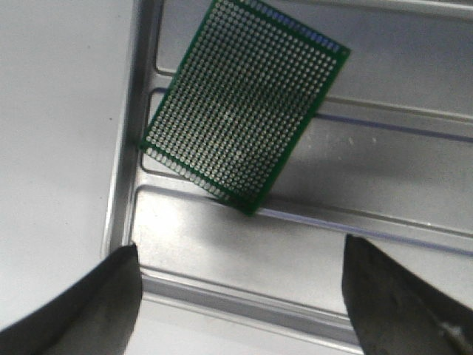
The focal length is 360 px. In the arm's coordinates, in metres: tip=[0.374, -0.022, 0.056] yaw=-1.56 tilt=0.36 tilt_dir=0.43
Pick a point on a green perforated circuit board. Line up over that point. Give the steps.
Green perforated circuit board: at (255, 75)
Going straight down, the gripper lands at: (258, 237)
Gap right in the picture ≈ 0.001 m
Gap up in the picture ≈ 0.070 m
Picture right, in the arm's axes = (cos(yaw), sin(yaw)) = (cos(-1.56), sin(-1.56)) = (0.011, -1.000)
Picture up, in the arm's axes = (-sin(yaw), cos(yaw)) = (1.000, 0.011)
Move = gap right × picture right + gap up × picture up = 0.001 × (0.011, -1.000) + 0.070 × (1.000, 0.011) = (0.070, 0.000) m
Goal = tip + move = (0.374, -0.022) + (0.070, 0.000) = (0.444, -0.022) m
Length of the move = √(0.070² + 0.000²) = 0.070 m
Already lined up (within 0.02 m)? 0.070 ≥ 0.02, so no
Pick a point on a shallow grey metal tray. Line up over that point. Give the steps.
Shallow grey metal tray: at (378, 169)
Going straight down, the gripper lands at: (258, 237)
Gap right in the picture ≈ 0.050 m
Gap up in the picture ≈ 0.029 m
Picture right, in the arm's axes = (cos(yaw), sin(yaw)) = (cos(-1.56), sin(-1.56)) = (0.011, -1.000)
Picture up, in the arm's axes = (-sin(yaw), cos(yaw)) = (1.000, 0.011)
Move = gap right × picture right + gap up × picture up = 0.050 × (0.011, -1.000) + 0.029 × (1.000, 0.011) = (0.030, -0.050) m
Goal = tip + move = (0.374, -0.022) + (0.030, -0.050) = (0.404, -0.072) m
Length of the move = √(0.030² + (-0.050)²) = 0.058 m
Already lined up (within 0.02 m)? 0.058 ≥ 0.02, so no
